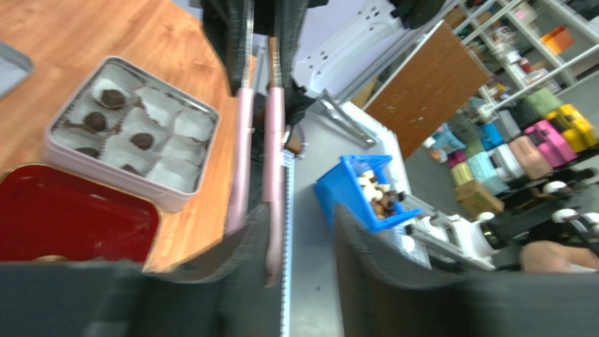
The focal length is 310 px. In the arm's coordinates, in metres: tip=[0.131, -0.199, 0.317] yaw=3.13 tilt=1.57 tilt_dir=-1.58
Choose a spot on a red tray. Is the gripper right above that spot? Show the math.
Red tray: at (69, 218)
Where the gripper would land: (136, 328)
Error right in the image: about -0.110 m
Error up in the image: about 0.100 m
Image right, in the arm's axes = (cos(yaw), sin(yaw)) = (cos(3.13), sin(3.13)) = (-1.000, 0.012)
Image up, in the arm's axes = (-sin(yaw), cos(yaw)) = (-0.012, -1.000)
Move = error right * image right + error up * image up = -0.110 * (-1.000, 0.012) + 0.100 * (-0.012, -1.000) = (0.109, -0.101) m
New position = tip + move = (0.131, -0.199) + (0.109, -0.101) = (0.240, -0.300) m
Length of the move = sqrt(0.109^2 + (-0.101)^2) = 0.149 m
Lined up (within 0.02 m)? 0.149 >= 0.02, so no
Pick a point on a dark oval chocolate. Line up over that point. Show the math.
Dark oval chocolate: at (113, 97)
Where the gripper would land: (136, 328)
Error right in the image: about -0.136 m
Error up in the image: about 0.282 m
Image right, in the arm's axes = (cos(yaw), sin(yaw)) = (cos(3.13), sin(3.13)) = (-1.000, 0.012)
Image up, in the arm's axes = (-sin(yaw), cos(yaw)) = (-0.012, -1.000)
Move = error right * image right + error up * image up = -0.136 * (-1.000, 0.012) + 0.282 * (-0.012, -1.000) = (0.133, -0.284) m
New position = tip + move = (0.131, -0.199) + (0.133, -0.284) = (0.264, -0.483) m
Length of the move = sqrt(0.133^2 + (-0.284)^2) = 0.314 m
Already lined up (within 0.02 m)? 0.314 >= 0.02, so no
